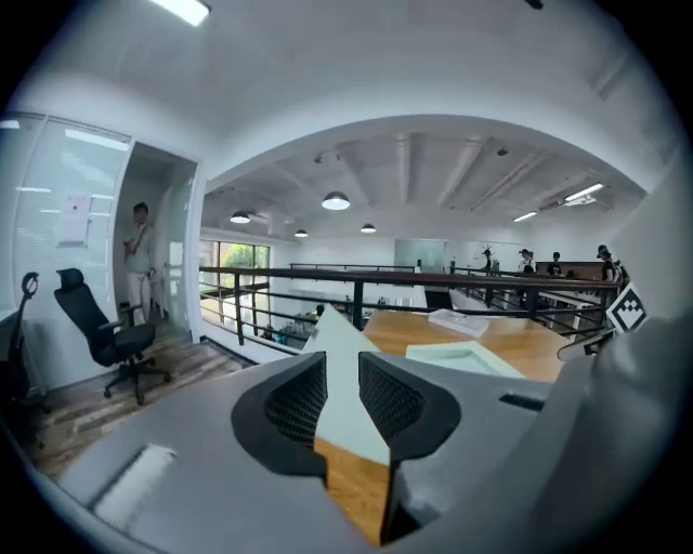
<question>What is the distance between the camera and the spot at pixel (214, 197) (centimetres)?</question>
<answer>The spot at pixel (214, 197) sits about 387.7 centimetres away.</answer>
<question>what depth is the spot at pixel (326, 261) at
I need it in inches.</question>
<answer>Around 296.2 inches.</answer>
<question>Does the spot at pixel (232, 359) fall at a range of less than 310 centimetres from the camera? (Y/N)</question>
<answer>Y</answer>
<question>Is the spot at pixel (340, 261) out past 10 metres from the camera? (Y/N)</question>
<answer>N</answer>
